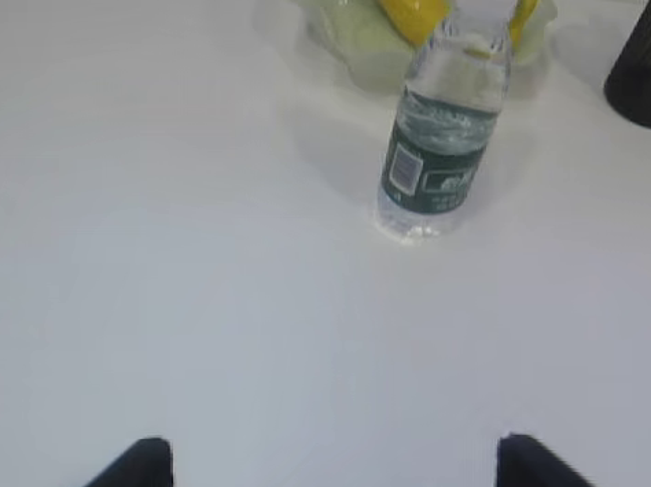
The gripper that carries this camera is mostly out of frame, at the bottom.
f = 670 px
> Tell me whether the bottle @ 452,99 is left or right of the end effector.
Right, as far as I can tell.
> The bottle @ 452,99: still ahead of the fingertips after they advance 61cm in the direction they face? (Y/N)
N
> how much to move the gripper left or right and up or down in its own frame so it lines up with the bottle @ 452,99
Move 6.7cm to the right and 4.5cm up.
